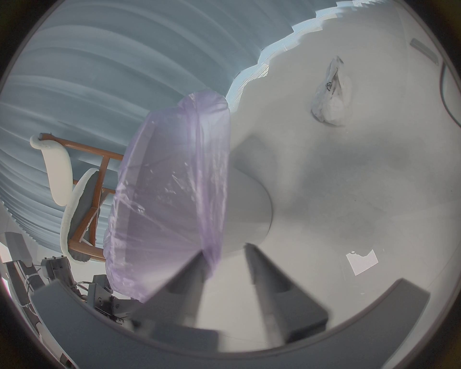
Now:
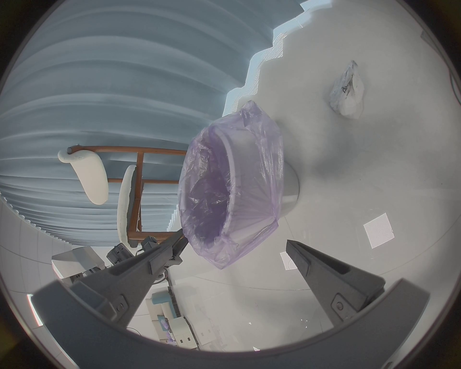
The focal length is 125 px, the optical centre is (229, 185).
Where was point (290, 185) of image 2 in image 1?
[261, 209]
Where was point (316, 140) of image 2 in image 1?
[295, 153]
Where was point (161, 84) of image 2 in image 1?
[140, 88]
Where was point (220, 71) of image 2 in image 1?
[200, 82]
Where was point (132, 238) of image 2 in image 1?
[74, 249]
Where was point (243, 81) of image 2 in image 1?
[224, 97]
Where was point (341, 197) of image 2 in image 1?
[330, 225]
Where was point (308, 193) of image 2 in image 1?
[284, 221]
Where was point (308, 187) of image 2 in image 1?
[285, 213]
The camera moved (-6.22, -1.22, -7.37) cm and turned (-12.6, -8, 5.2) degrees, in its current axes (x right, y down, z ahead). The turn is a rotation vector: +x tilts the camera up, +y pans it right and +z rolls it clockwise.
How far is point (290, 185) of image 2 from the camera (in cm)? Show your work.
Same point in image 1: (261, 209)
Lens distortion: small
Corrected for the turn = (261, 209) rotated by (12.6, 8, -5.2) degrees = (281, 178)
Disparity in x = 281 - 290 = -9 px, too small to triangulate
Estimated depth ≈ 29.1 cm
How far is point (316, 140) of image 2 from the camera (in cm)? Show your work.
Same point in image 1: (295, 153)
Lens distortion: too large to triangulate
Estimated depth ≈ 26.9 cm
